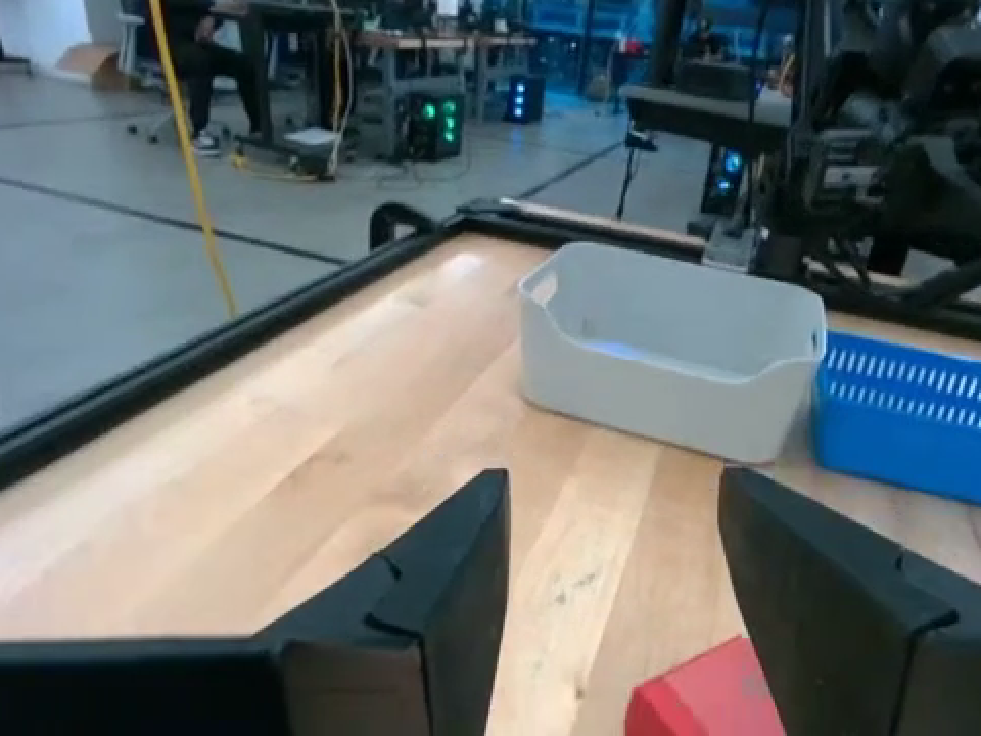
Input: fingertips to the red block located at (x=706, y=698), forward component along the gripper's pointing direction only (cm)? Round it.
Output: 9 cm
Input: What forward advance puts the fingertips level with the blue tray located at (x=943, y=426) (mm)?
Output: 254 mm
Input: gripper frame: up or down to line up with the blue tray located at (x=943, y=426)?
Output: Down
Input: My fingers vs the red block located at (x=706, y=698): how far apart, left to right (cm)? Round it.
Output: 5 cm to the right
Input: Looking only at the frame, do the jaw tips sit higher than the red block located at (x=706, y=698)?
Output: Yes
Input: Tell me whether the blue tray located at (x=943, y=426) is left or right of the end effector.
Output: Right
